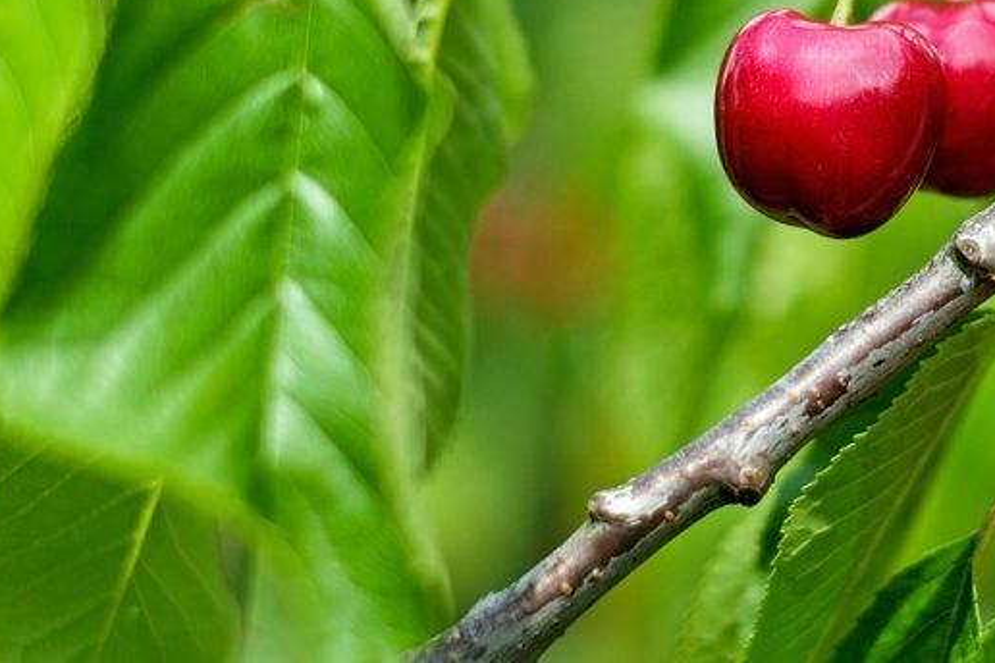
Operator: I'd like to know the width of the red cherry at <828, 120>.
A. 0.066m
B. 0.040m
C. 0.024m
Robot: C
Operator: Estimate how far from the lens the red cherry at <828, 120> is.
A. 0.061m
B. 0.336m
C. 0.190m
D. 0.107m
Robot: B
